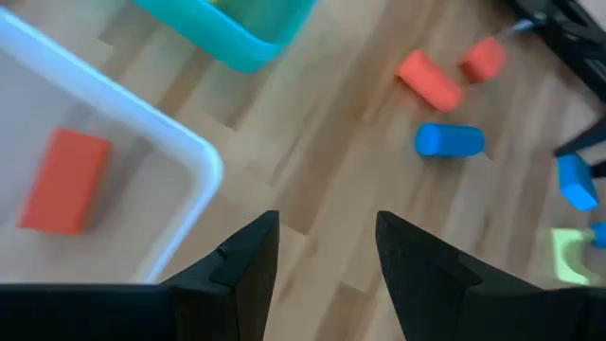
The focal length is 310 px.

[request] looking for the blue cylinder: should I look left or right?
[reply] right
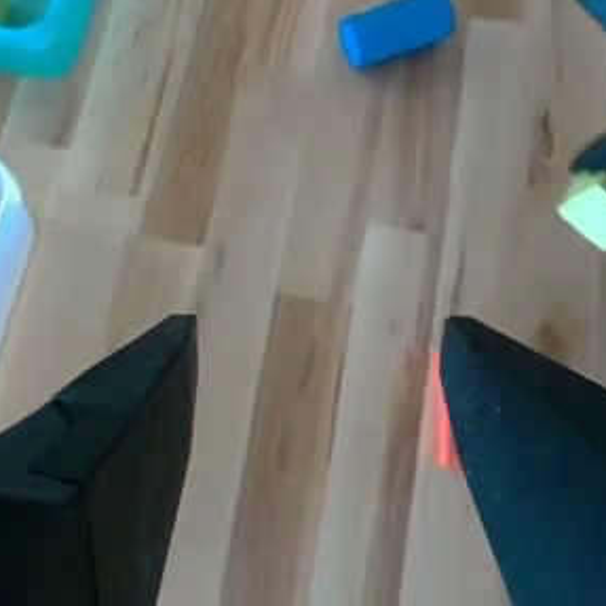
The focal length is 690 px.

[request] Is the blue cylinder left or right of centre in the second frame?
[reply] right
